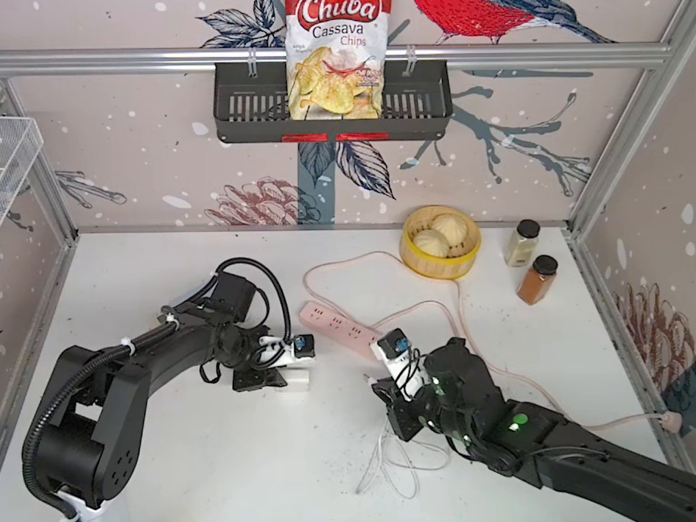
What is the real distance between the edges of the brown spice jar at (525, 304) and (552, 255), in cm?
11.0
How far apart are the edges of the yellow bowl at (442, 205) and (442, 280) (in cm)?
17.8
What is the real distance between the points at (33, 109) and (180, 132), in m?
0.284
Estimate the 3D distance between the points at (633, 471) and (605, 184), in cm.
83.4
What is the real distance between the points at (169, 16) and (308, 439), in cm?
76.7
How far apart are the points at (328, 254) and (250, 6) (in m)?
0.520
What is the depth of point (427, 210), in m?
1.203
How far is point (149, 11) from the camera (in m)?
0.912
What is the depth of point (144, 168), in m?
1.159
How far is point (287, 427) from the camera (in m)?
0.934
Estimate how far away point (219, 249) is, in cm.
124.3
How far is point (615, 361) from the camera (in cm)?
101.1
